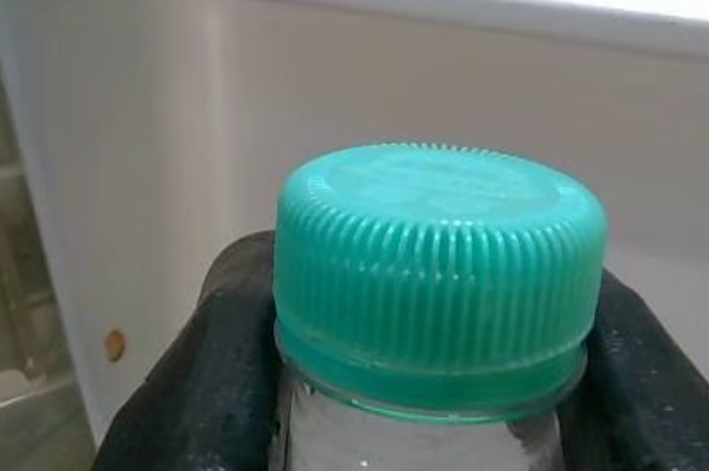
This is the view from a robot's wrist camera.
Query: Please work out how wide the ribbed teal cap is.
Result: 1.2 inches
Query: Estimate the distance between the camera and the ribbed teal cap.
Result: 2.3 inches
